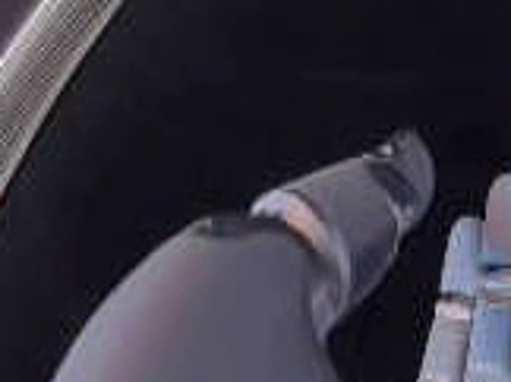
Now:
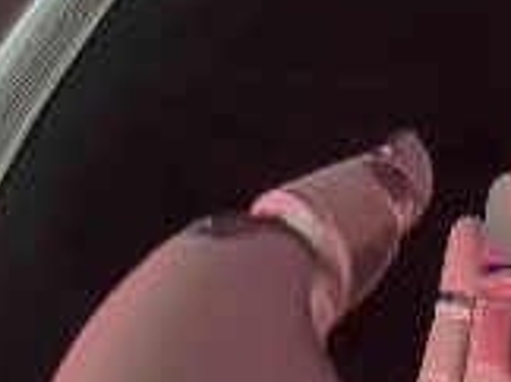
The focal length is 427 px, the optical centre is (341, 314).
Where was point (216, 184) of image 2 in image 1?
[221, 183]
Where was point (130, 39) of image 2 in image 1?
[141, 35]
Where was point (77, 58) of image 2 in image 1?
[88, 53]
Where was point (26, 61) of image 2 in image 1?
[37, 56]
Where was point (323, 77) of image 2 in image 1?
[334, 75]
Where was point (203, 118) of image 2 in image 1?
[213, 115]
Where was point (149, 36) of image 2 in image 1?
[160, 32]
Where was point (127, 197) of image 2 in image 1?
[137, 193]
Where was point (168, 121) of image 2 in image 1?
[178, 118]
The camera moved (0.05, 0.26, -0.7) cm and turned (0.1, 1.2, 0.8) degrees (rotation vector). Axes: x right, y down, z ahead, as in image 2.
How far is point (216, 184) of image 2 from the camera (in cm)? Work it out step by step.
Match in image 1: (221, 183)
Lens distortion: too large to triangulate
Depth ≈ 91.6 cm
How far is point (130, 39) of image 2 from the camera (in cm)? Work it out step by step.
Match in image 1: (141, 35)
Lens distortion: too large to triangulate
Depth ≈ 121.7 cm
